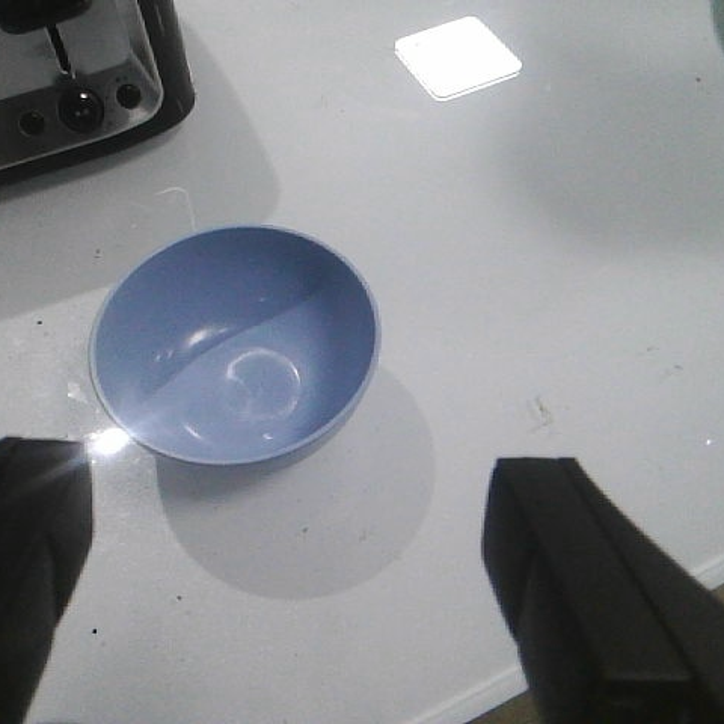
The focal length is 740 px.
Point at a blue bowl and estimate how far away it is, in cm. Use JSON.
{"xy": [234, 344], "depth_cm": 39.5}
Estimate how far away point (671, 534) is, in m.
0.331
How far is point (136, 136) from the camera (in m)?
0.479
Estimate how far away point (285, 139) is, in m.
0.496
